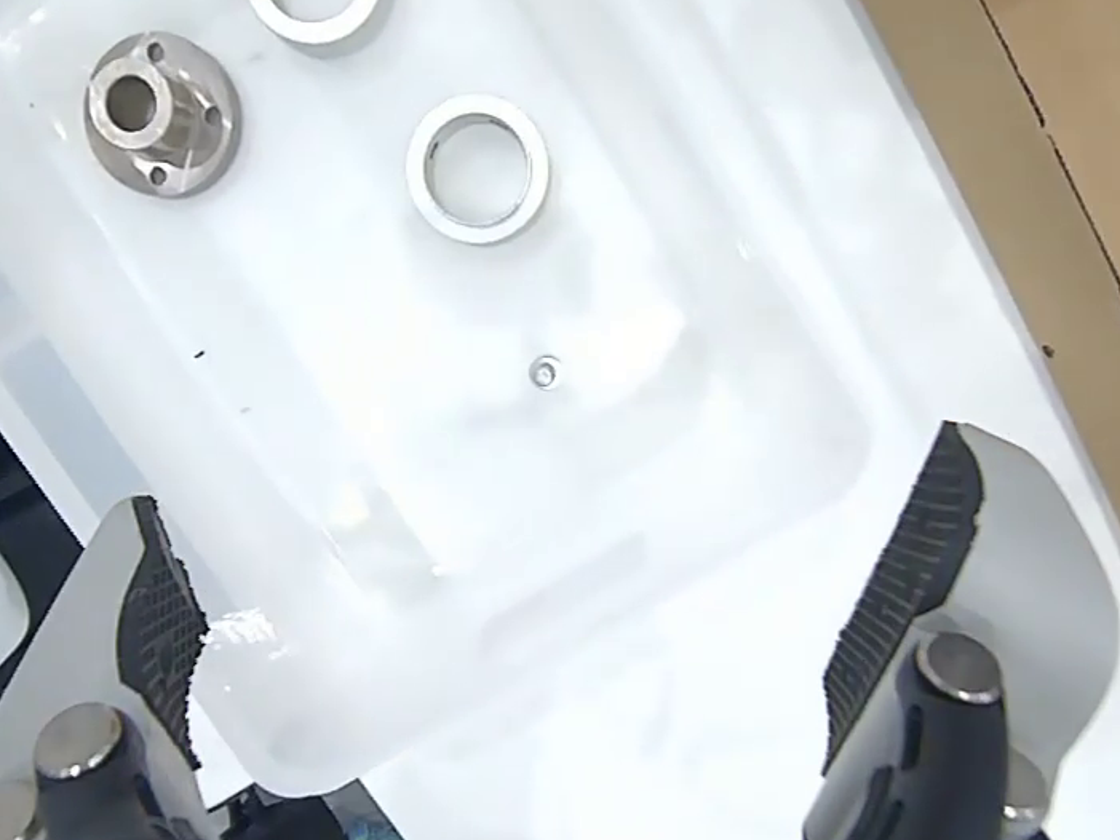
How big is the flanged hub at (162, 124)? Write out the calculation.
True size ≈ 5.5 cm
Endpoints: (162, 32), (162, 197)
Size in the image = 197 - 32 = 165 px
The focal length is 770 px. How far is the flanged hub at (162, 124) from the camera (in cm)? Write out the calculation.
Depth = focal length · true size / size in the image = 770 · 5.5 / 165 = 25.7 cm
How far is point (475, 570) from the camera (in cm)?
30.7
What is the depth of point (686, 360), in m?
0.283
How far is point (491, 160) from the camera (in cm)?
27.3
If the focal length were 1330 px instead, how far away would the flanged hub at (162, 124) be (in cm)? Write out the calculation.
Depth = focal length · true size / size in the image = 1330 · 5.5 / 165 = 44.3 cm
